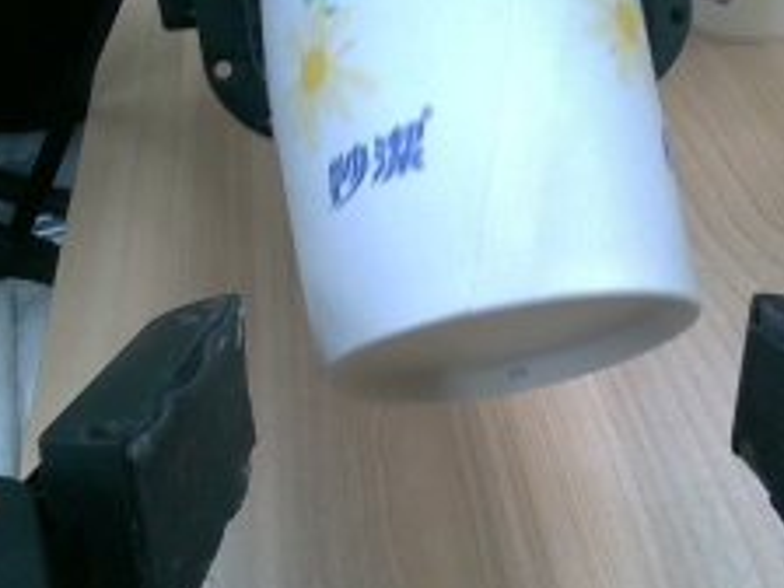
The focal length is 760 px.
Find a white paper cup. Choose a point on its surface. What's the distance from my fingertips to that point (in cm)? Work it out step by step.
Where the fingertips would meet: at (492, 348), depth ~ 11.2 cm
White paper cup: at (474, 138), depth ~ 8.9 cm
Forward = object depth - fingertip depth = 8.9 - 11.2 = -2.3 cm
Right of the fingertips ~ -0.4 cm
Down from the fingertips ~ -2.6 cm
Total distance = sqrt(forward**2 + right**2 + down**2) = sqrt((-2.3)**2 + (-0.4)**2 + (-2.6)**2) = 3.5 cm
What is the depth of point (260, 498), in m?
0.217
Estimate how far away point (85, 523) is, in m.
0.067
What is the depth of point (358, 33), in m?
0.093
